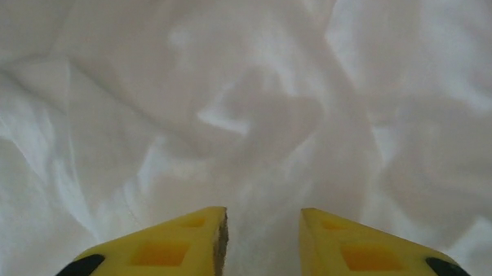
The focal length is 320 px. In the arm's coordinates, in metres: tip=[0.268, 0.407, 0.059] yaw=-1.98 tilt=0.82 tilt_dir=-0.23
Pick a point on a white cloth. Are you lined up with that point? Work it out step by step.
White cloth: at (267, 65)
Spot straight below the gripper: (280, 221)
Error right in the picture ≈ -0.006 m
Error up in the picture ≈ 0.069 m
Picture right, in the arm's axes = (cos(yaw), sin(yaw)) = (cos(-1.98), sin(-1.98)) = (-0.398, -0.917)
Picture up, in the arm's axes = (-sin(yaw), cos(yaw)) = (0.917, -0.398)
Move = error right · picture right + error up · picture up = -0.006 · (-0.398, -0.917) + 0.069 · (0.917, -0.398) = (0.066, -0.022) m
New position = tip + move = (0.268, 0.407) + (0.066, -0.022) = (0.334, 0.385) m
Distance to move = √(0.066² + (-0.022)²) = 0.070 m
Lined up (within 0.02 m)? 0.070 ≥ 0.02, so no
